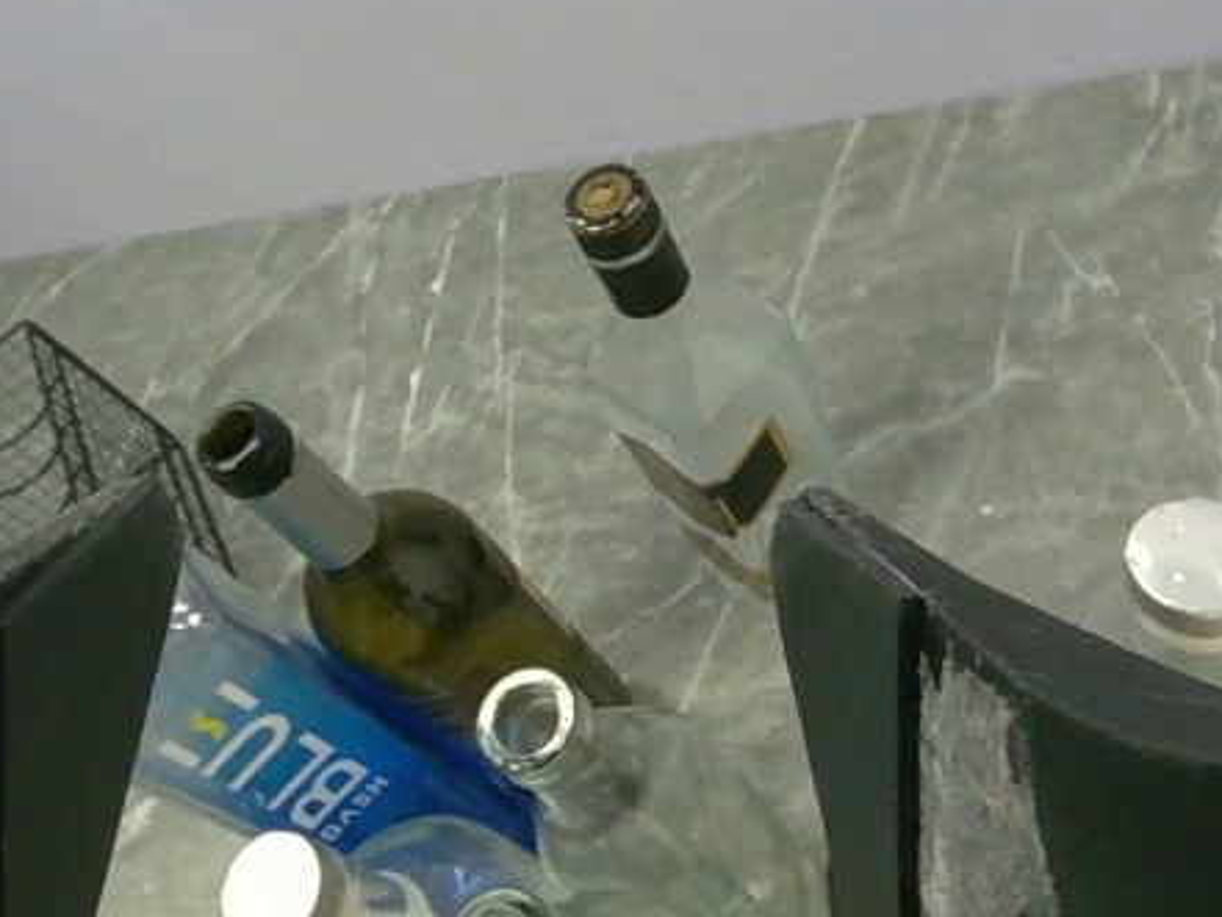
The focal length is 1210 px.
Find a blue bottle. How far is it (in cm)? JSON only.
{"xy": [267, 749], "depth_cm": 40.9}
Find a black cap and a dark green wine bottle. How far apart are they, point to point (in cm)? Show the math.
Black cap: pixel (242, 439), depth: about 38.2 cm
Dark green wine bottle: pixel (428, 613), depth: about 43.0 cm
Difference across the image: about 8.6 cm
Depth difference = 43.0 - 38.2 = 4.8 cm
Straight-line distance = sqrt(difference across the image^2 + depth difference^2) = sqrt(8.6^2 + 4.8^2) = 9.8 cm
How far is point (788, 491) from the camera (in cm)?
49.0
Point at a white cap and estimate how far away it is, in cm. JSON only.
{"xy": [289, 896], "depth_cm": 34.6}
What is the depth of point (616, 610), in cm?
61.8
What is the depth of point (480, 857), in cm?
41.7
